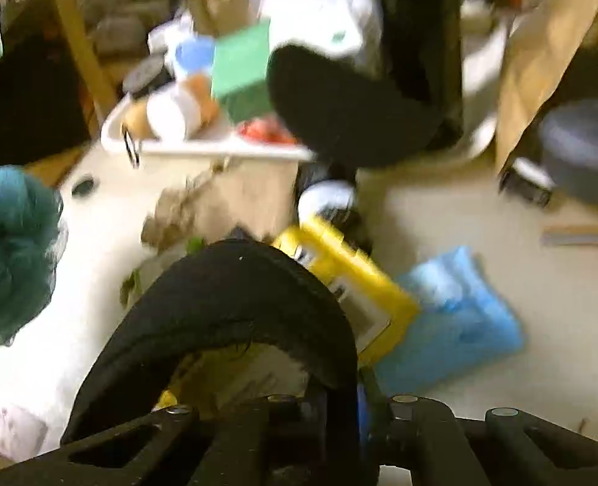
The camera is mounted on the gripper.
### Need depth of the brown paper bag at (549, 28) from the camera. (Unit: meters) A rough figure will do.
0.28 m

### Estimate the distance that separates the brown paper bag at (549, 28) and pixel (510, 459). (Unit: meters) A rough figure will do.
0.33 m

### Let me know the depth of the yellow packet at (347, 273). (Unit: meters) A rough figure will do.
0.25 m

